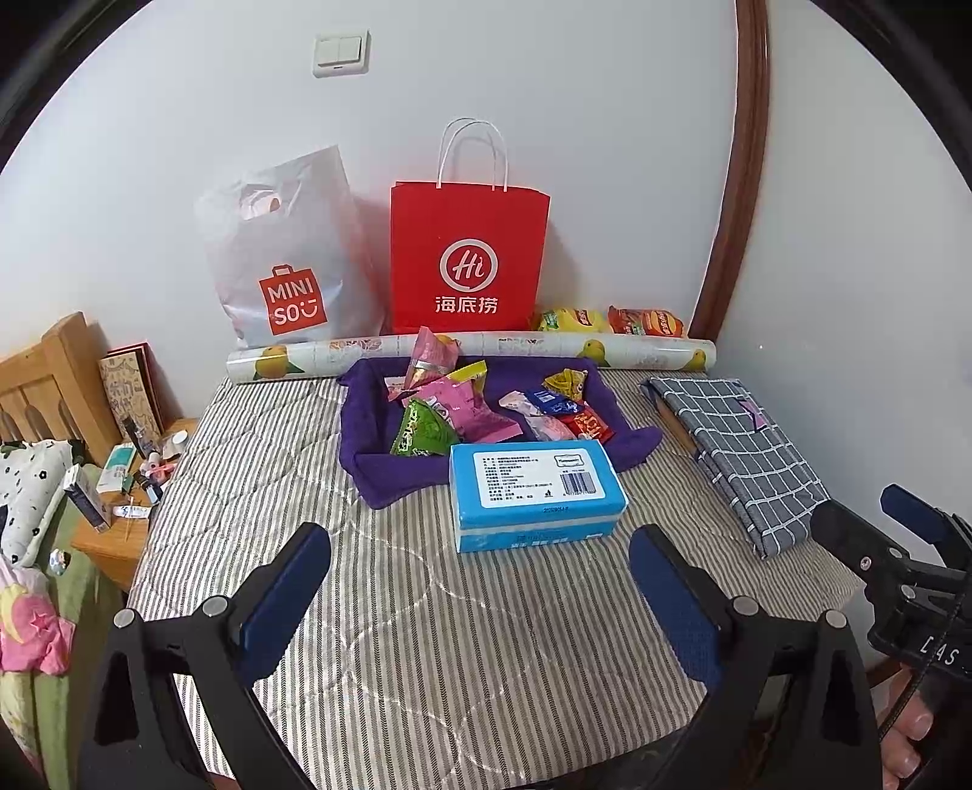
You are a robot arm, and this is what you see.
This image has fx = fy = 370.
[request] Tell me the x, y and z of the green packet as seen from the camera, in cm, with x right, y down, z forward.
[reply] [-5.4, 1.2, 35.8]
